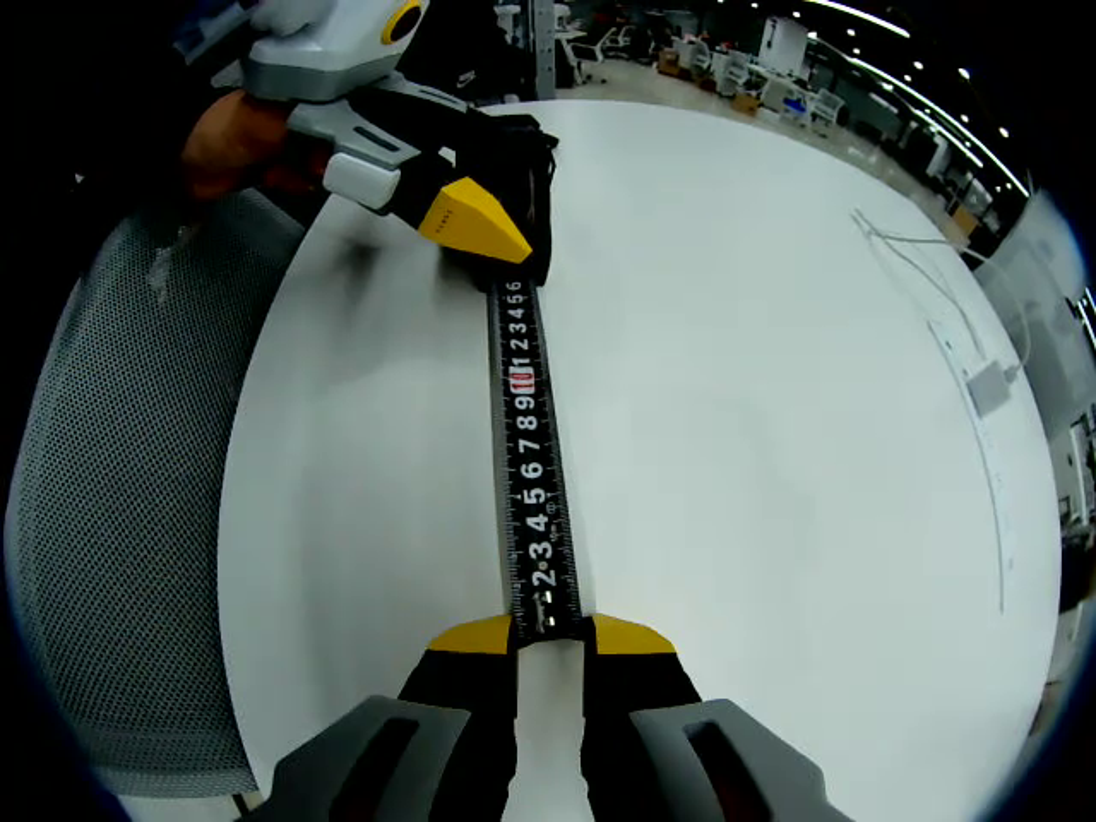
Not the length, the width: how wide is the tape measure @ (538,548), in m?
0.023

